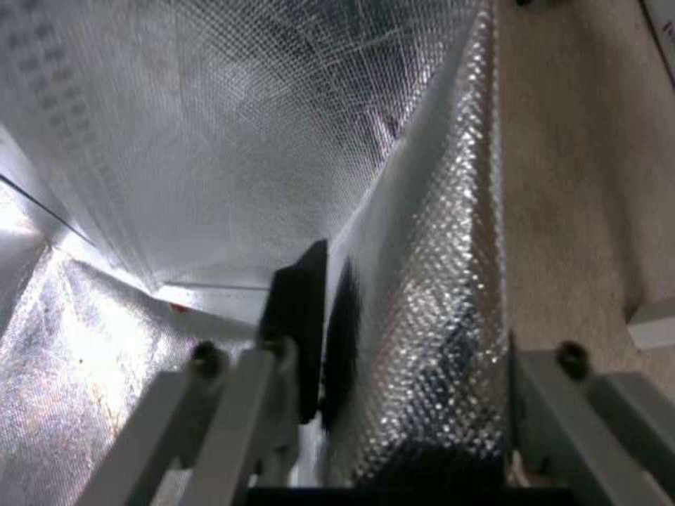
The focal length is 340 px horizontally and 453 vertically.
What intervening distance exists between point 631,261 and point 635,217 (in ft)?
0.23

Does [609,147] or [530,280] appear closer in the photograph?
[530,280]

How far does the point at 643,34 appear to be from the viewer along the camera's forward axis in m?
0.71

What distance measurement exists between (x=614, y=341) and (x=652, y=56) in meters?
0.54

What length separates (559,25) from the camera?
24.36 inches

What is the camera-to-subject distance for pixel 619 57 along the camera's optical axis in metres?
0.66

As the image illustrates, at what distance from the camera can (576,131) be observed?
0.56m

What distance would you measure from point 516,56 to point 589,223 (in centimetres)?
23.0

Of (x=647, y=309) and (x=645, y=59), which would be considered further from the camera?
(x=645, y=59)

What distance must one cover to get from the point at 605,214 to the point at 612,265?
6.5 cm

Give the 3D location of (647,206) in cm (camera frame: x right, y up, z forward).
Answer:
(51.9, 6.1, 57.0)

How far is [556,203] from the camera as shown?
0.50m

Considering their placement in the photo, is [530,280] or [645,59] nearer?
[530,280]

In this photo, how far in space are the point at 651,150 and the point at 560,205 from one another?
28.7 centimetres

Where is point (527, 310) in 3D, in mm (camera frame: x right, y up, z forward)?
(238, -54, 430)

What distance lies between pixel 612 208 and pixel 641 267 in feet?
0.26

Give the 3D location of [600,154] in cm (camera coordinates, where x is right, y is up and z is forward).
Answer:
(43.3, 12.4, 56.2)

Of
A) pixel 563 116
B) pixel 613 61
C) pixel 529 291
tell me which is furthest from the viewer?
pixel 613 61

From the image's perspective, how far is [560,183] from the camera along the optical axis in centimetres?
51.1

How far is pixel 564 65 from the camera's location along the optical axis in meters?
0.59

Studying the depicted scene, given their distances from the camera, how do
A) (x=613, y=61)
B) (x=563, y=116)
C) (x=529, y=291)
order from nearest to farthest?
(x=529, y=291)
(x=563, y=116)
(x=613, y=61)

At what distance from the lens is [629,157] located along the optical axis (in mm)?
590

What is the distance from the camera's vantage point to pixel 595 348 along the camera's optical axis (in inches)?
17.78
